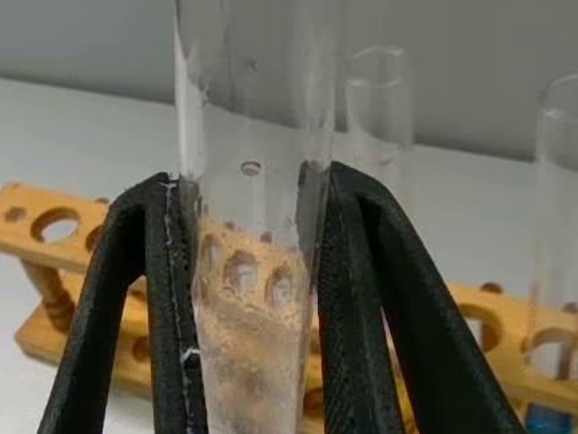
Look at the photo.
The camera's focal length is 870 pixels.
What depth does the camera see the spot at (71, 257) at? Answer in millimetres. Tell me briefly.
Around 348 mm.
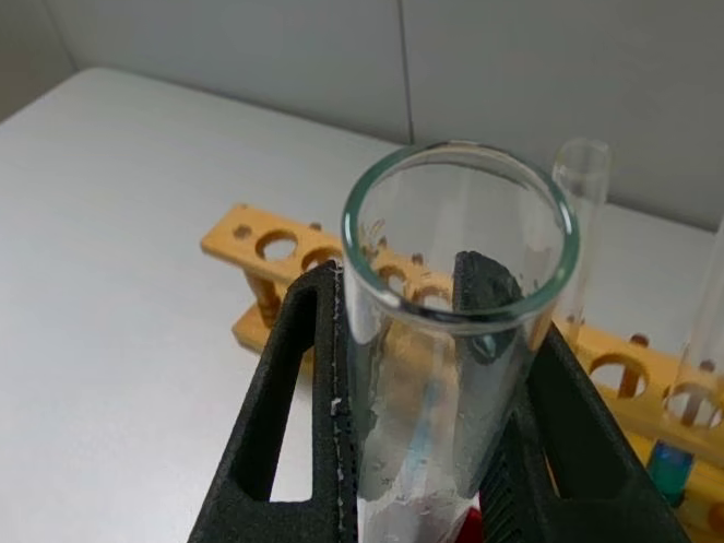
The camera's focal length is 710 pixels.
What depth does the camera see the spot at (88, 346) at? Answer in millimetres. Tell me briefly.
Around 452 mm.
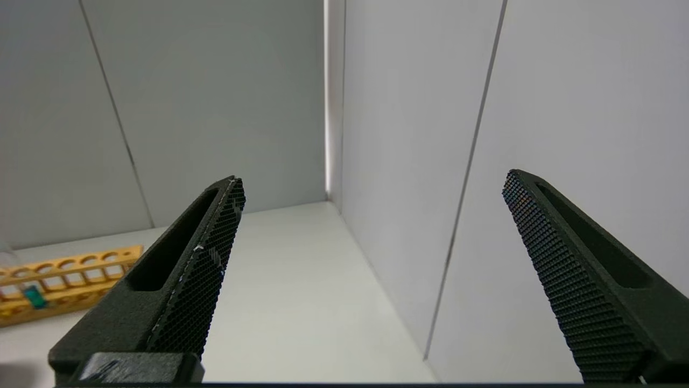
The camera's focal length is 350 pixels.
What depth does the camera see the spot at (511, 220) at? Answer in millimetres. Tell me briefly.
Around 303 mm.
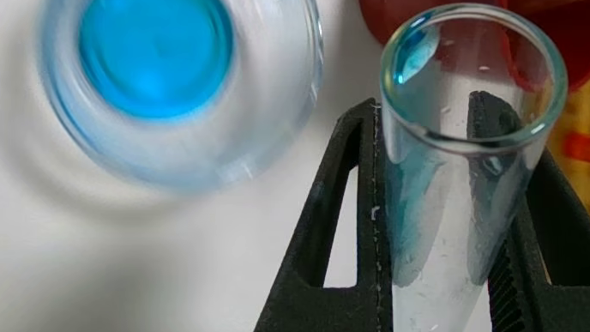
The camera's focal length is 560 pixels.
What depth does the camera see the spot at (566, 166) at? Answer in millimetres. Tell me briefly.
Around 351 mm.
